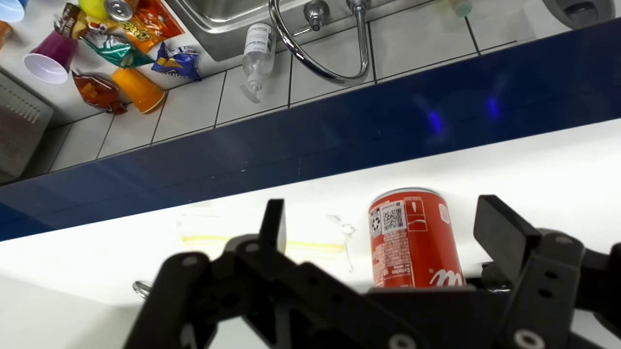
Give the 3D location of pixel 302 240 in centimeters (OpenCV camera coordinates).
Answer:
(-0.9, 5.7, 30.8)

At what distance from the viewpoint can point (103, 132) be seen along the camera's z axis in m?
1.039

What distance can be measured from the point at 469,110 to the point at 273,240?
161mm

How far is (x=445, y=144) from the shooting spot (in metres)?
0.215

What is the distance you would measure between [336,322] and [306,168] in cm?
17.1

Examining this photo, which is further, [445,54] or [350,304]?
[445,54]

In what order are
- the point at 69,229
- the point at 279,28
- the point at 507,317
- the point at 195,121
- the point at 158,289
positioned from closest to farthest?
the point at 507,317
the point at 158,289
the point at 69,229
the point at 279,28
the point at 195,121

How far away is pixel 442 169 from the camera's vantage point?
223 mm

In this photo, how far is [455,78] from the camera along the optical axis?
0.238 m

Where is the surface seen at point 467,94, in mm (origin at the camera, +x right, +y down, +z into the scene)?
(99, -51, 228)

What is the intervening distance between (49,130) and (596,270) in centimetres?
142.1

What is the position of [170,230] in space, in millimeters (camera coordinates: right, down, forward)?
(-120, 47, 300)

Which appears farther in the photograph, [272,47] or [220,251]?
[272,47]

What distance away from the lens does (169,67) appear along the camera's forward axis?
88.9cm

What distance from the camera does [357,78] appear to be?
604 mm

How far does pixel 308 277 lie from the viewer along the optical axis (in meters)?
0.092

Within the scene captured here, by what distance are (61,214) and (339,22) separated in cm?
70.6

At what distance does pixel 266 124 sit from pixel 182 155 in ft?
0.262

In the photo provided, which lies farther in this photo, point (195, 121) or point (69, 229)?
point (195, 121)

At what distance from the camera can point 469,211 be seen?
26.4 cm

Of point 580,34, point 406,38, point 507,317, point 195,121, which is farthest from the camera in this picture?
point 195,121

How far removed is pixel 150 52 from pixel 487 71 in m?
0.866

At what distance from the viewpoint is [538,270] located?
93mm
